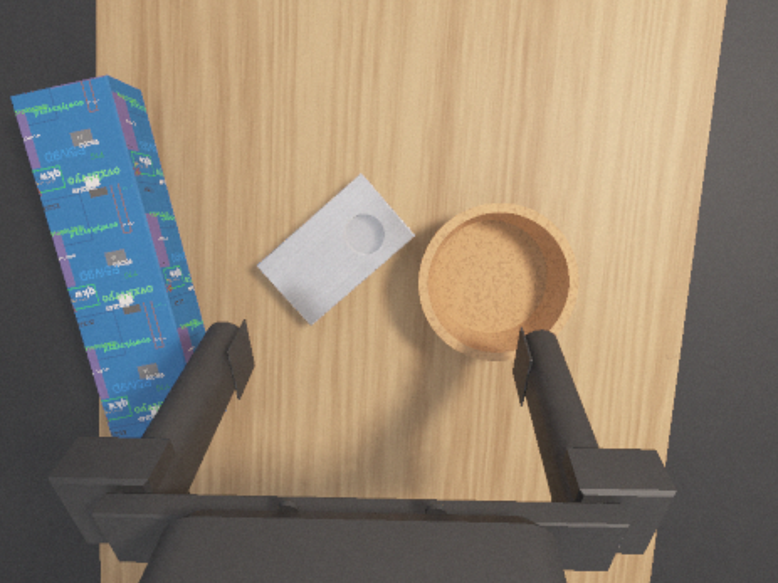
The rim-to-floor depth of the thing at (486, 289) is 2.2 cm.
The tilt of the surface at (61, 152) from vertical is 90°.
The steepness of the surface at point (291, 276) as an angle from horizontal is 0°.
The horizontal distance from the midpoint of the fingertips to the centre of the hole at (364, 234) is 4.2 cm.
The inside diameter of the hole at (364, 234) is 1.8 cm.
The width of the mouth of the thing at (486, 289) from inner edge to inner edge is 6.0 cm.
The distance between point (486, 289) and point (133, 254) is 15.5 cm.
